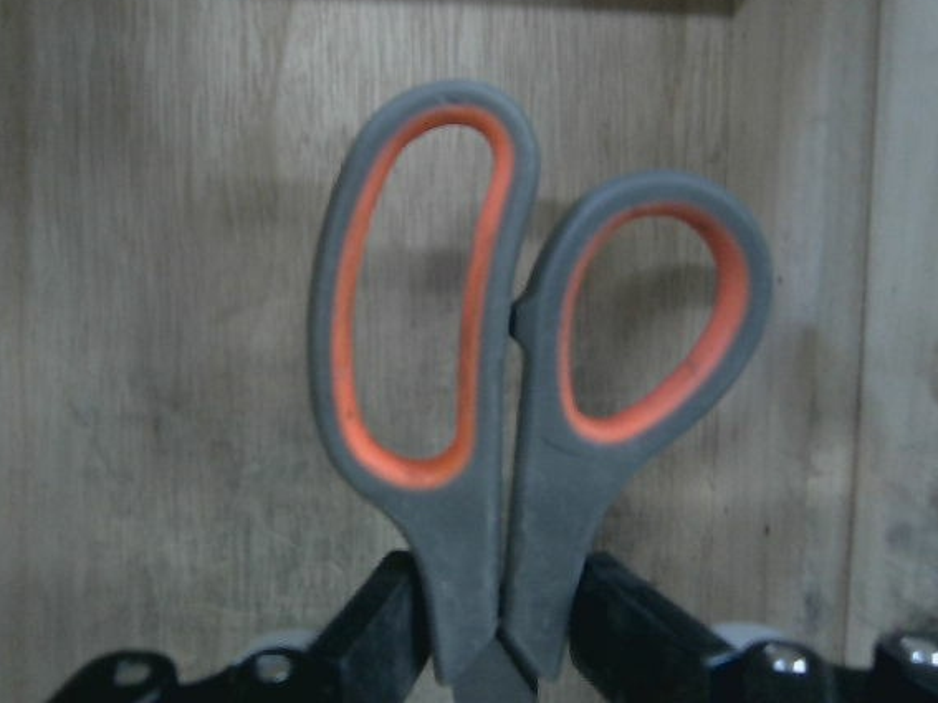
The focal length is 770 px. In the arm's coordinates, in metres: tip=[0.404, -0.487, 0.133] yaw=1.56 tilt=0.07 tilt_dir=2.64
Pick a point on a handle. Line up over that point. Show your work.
Handle: pixel (444, 500)
Where the gripper would land: (495, 585)
Offset right in the image ≈ -0.010 m
Offset up in the image ≈ 0.026 m
Image right, in the arm's axes = (cos(yaw), sin(yaw)) = (cos(1.56), sin(1.56)) = (0.011, 1.000)
Image up, in the arm's axes = (-sin(yaw), cos(yaw)) = (-1.000, 0.011)
Move = offset right × image right + offset up × image up = -0.010 × (0.011, 1.000) + 0.026 × (-1.000, 0.011) = (-0.026, -0.010) m
Target = tip + move = (0.404, -0.487) + (-0.026, -0.010) = (0.378, -0.497) m
Distance to move = √((-0.026)² + (-0.010)²) = 0.028 m
Already lined up (within 0.02 m)? 0.028 ≥ 0.02, so no
